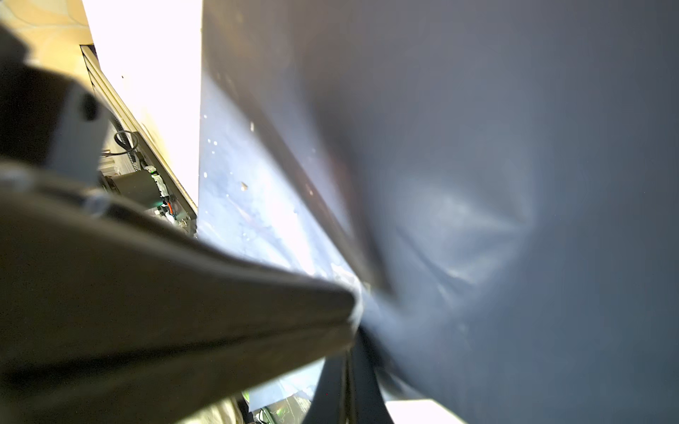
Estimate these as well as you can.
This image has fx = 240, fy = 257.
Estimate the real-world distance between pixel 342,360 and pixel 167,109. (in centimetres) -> 34 centimetres
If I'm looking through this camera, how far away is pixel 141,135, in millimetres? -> 413 millimetres
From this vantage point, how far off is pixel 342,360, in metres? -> 0.08 metres
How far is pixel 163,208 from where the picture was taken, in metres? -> 0.43 metres
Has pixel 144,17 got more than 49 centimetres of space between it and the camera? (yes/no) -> no
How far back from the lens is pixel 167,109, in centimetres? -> 29 centimetres
